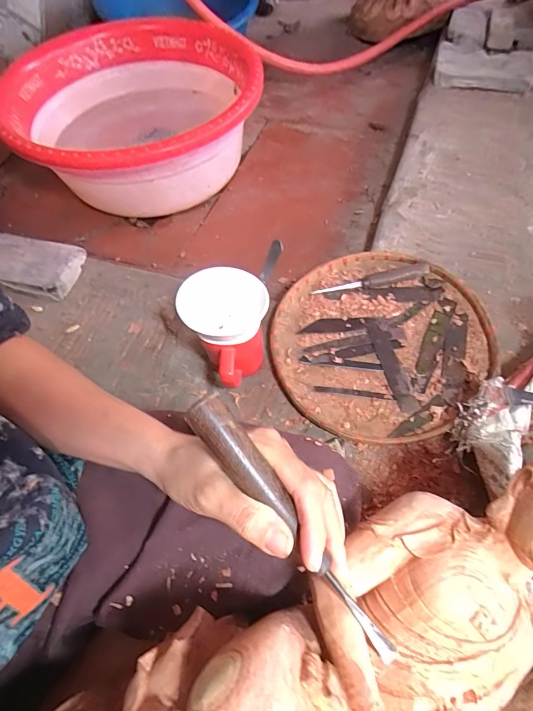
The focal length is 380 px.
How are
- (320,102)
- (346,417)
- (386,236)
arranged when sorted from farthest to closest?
(320,102)
(386,236)
(346,417)

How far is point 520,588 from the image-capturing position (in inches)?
8.49

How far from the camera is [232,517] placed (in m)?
0.190

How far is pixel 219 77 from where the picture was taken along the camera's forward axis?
2.948 ft

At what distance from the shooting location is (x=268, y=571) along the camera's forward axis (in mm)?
261

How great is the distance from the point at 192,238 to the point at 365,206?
337mm

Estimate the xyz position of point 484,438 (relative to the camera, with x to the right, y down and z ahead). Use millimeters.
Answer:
(227, 87, 363)

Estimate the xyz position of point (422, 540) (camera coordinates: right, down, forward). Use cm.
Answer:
(10.0, 11.9, 22.0)

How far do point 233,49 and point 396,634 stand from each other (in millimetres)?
1023

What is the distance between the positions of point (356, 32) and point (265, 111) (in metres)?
0.554

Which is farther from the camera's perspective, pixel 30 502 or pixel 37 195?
pixel 37 195

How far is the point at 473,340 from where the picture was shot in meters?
0.498

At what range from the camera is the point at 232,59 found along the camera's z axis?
0.861 m

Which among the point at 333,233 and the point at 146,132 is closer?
the point at 333,233

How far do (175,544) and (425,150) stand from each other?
81.9 centimetres

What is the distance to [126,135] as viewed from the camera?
897 mm

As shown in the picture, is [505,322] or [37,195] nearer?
[505,322]

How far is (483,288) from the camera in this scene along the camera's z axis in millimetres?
551

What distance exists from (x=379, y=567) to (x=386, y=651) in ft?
0.148

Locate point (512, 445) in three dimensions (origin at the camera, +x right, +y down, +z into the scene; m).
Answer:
(0.244, 0.090, 0.344)

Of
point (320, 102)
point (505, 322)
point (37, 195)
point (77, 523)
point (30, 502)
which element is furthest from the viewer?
point (320, 102)

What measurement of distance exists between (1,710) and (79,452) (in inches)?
8.86

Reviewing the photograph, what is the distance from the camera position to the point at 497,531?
0.226m
